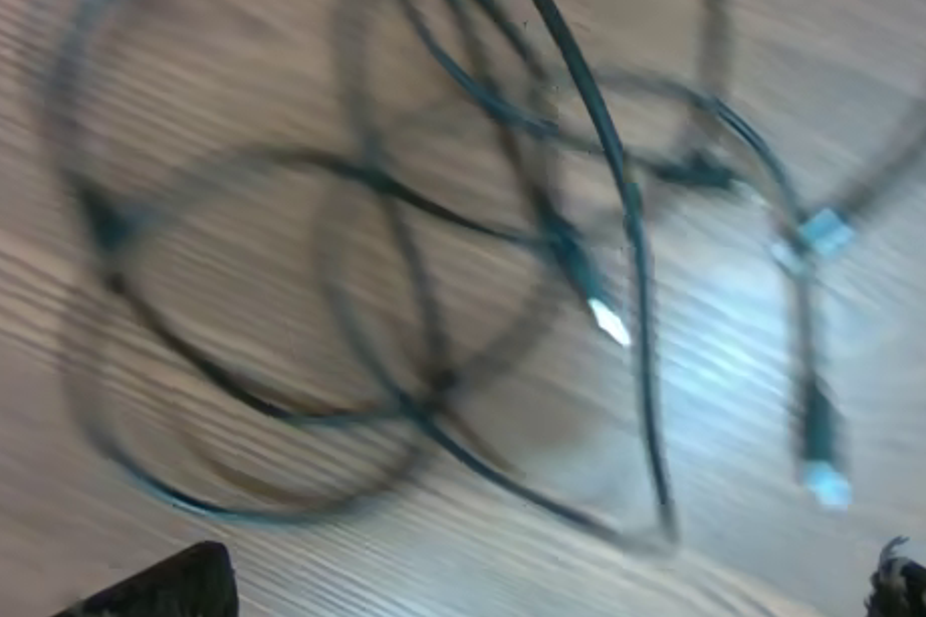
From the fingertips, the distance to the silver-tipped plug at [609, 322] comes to 18 centimeters.
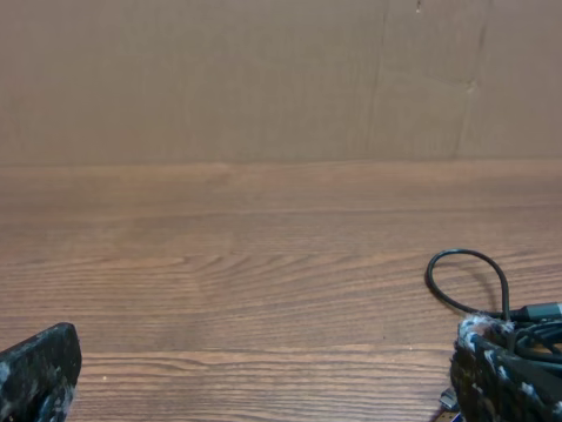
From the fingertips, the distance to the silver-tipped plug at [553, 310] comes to 29 centimeters.
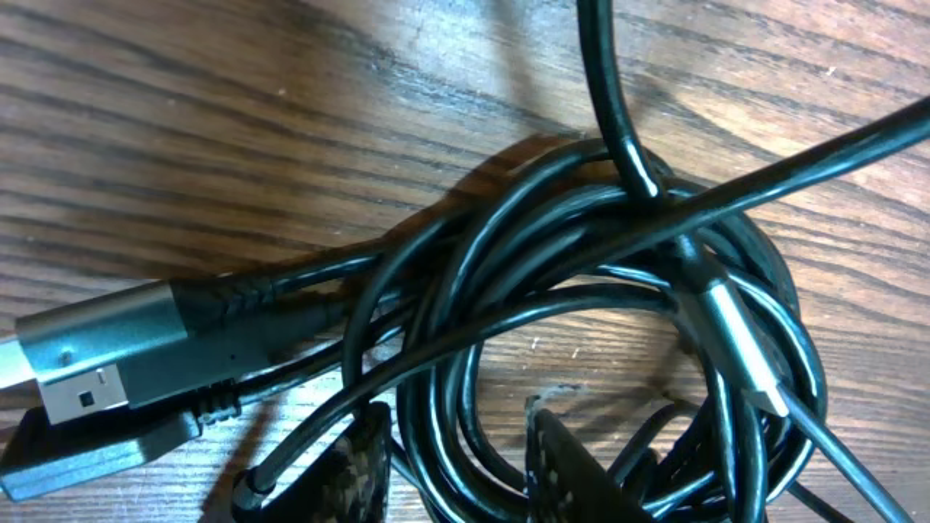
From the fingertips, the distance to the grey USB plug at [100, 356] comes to 6 centimeters.
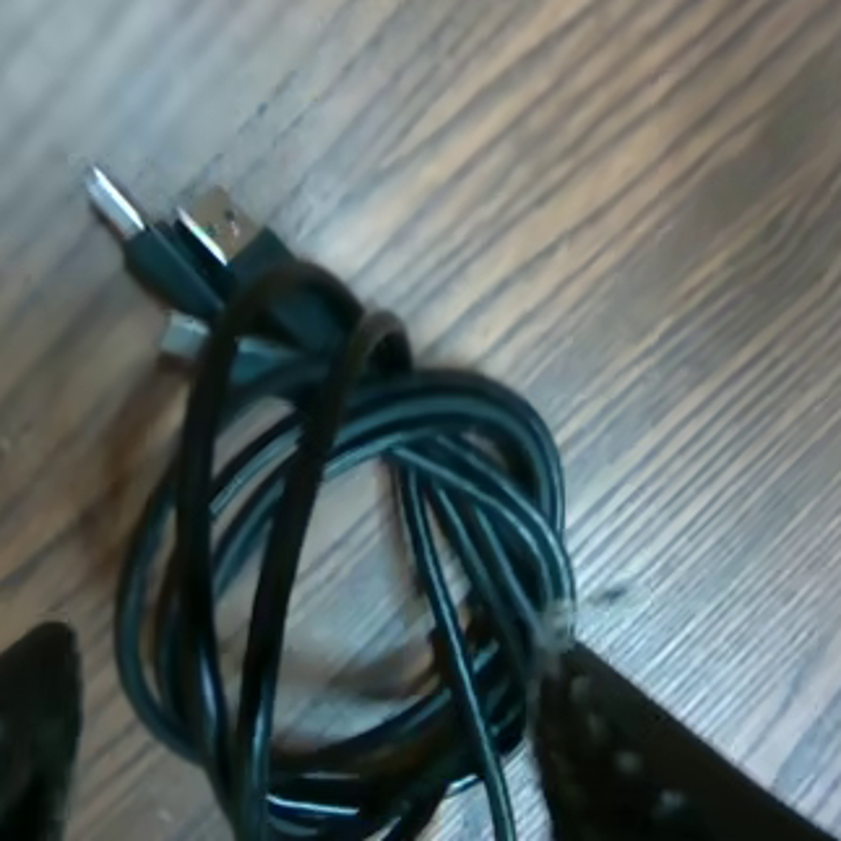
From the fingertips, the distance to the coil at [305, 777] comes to 10 centimeters.
